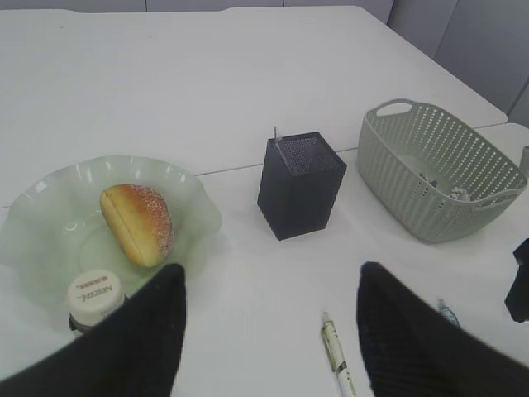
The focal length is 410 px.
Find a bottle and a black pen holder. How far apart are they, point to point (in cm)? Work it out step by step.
Bottle: at (96, 294), depth ≈ 24.9 cm
Black pen holder: at (303, 171), depth ≈ 44.7 cm
Offset in the image plane ≈ 16.6 cm
Depth offset = 44.7 - 24.9 = 19.8 cm
Distance = √(offset in the image plane² + depth offset²) = √(16.6² + 19.8²) = 25.8 cm
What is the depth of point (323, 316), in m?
0.443
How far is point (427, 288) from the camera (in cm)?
49.0
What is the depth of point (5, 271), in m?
0.435
